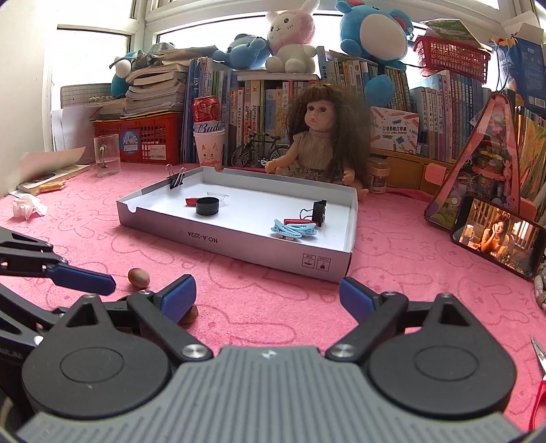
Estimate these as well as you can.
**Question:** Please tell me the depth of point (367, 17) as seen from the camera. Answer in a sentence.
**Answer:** I'd say 447 mm.

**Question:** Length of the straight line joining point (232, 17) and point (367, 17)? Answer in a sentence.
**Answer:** It comes to 481 mm.

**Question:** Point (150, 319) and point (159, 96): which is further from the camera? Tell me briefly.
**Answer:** Probably point (159, 96).

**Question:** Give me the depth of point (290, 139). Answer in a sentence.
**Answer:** The camera is 556 mm from point (290, 139).

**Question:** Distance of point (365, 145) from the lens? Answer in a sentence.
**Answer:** It's roughly 457 mm from the lens.

